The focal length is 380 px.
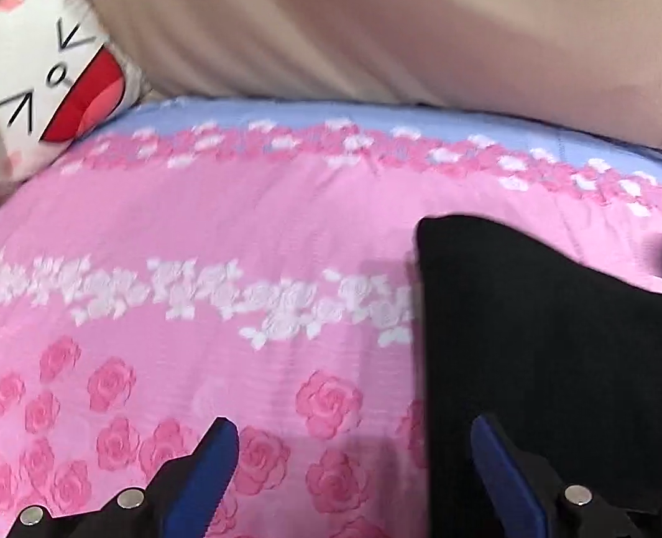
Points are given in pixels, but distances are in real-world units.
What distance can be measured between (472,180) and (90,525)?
1.381 ft

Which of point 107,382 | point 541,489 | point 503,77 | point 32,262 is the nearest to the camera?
point 541,489

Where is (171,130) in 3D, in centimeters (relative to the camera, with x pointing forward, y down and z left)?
(51.7, -21.3, 23.8)

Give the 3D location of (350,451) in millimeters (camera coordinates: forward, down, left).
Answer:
(177, 91, -9)

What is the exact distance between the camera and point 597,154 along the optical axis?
47.3 cm

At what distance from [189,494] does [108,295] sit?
238mm

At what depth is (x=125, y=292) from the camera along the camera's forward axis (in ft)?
0.87

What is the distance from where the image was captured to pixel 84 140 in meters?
0.54

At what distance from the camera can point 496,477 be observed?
0.09 m

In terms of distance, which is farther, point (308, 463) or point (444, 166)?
point (444, 166)

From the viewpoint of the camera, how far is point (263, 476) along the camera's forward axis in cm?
16.7

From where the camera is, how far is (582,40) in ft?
1.13

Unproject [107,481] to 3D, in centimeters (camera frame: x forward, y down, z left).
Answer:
(15.8, 10.9, 12.4)

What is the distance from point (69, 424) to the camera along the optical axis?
0.18 metres

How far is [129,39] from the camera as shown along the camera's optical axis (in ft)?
1.63

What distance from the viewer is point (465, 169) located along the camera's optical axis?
0.41m

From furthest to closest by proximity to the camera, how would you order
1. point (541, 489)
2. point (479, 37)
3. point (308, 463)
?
point (479, 37)
point (308, 463)
point (541, 489)

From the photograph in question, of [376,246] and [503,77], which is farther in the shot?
[503,77]

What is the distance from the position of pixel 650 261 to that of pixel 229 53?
612 millimetres

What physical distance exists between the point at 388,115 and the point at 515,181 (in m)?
0.22

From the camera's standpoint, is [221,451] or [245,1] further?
[245,1]

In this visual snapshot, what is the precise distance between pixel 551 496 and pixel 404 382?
0.474 feet

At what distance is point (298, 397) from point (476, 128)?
1.531ft
